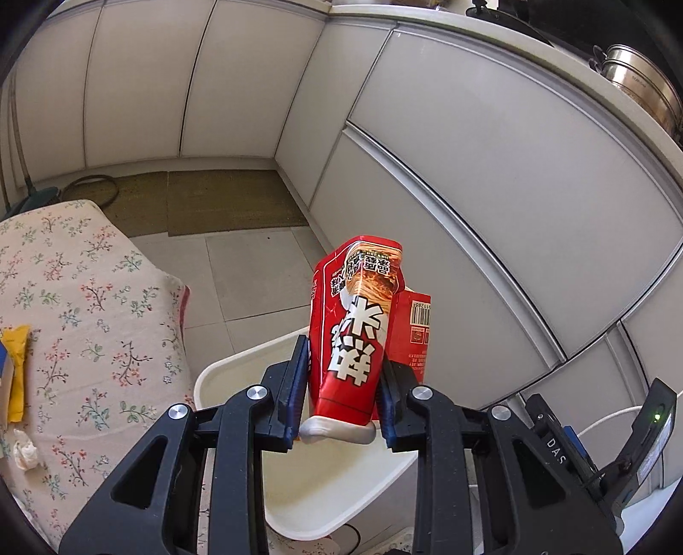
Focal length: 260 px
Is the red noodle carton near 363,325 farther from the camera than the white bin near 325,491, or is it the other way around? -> white bin
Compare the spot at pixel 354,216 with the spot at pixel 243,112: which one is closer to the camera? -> spot at pixel 354,216
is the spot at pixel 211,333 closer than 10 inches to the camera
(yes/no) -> no
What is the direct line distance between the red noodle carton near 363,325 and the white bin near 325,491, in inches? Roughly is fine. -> 16
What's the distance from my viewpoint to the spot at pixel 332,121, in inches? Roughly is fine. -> 26
